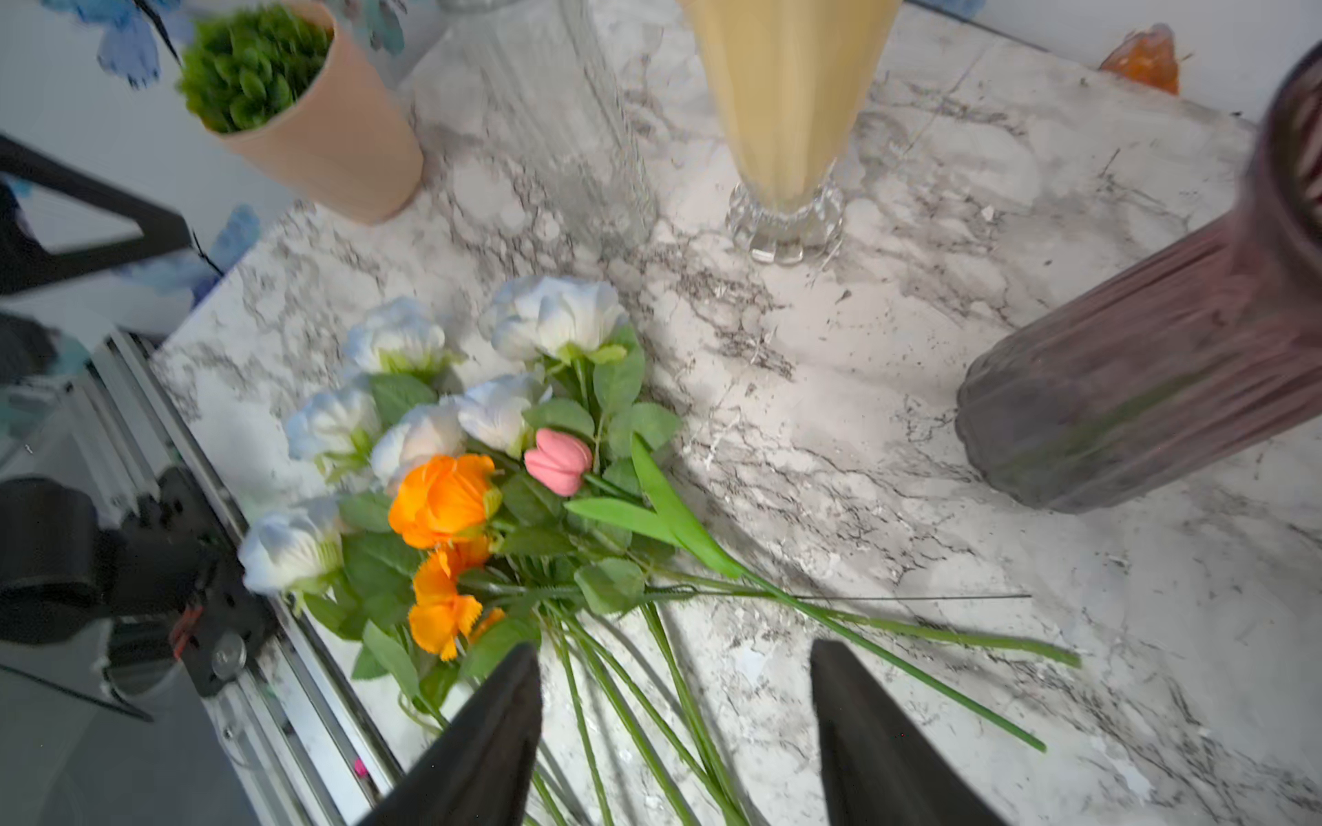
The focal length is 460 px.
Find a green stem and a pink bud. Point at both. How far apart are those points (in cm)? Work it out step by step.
Green stem: at (695, 721), depth: about 28.4 cm
Pink bud: at (558, 462), depth: about 28.8 cm
Offset in the image plane: about 17.0 cm
Depth offset = 28.8 - 28.4 = 0.4 cm
Total distance = sqrt(offset in the image plane^2 + depth offset^2) = sqrt(17.0^2 + 0.4^2) = 17.0 cm
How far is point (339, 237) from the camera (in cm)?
48.0
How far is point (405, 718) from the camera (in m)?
0.334
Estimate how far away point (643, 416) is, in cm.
30.8
